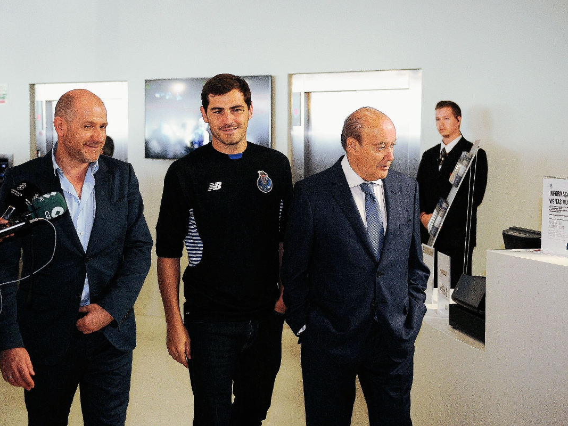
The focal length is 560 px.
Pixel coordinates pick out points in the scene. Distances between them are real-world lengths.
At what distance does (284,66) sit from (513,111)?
208cm

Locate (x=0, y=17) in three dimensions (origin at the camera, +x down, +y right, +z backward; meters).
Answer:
(-2.12, -3.08, -6.04)

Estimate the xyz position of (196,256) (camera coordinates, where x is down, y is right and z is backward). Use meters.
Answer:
(0.17, -0.34, -2.19)

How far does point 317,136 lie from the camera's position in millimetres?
5467

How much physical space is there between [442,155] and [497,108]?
0.66m

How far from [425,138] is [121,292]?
3660 millimetres

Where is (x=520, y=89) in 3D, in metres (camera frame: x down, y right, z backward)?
(-1.05, 2.00, -4.77)

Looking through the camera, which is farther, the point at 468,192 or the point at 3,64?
the point at 3,64

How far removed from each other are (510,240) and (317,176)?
102cm

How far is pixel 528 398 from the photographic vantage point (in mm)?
2128

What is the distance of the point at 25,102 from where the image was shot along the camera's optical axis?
6.07m

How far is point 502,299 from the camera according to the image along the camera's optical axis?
225 centimetres

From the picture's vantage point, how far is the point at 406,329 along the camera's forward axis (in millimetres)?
2027

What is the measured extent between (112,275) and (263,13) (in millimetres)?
3927

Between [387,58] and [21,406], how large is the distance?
3.99 metres

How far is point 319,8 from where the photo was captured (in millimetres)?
5174

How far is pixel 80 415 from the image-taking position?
11.3ft

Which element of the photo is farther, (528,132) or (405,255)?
(528,132)

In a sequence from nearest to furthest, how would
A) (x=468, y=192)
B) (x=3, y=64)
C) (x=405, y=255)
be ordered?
(x=405, y=255) < (x=468, y=192) < (x=3, y=64)

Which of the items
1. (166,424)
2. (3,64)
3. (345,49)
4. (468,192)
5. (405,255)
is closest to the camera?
(405,255)

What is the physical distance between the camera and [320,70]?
17.2 feet

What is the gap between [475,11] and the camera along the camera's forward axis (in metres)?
4.83

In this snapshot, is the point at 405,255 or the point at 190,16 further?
the point at 190,16
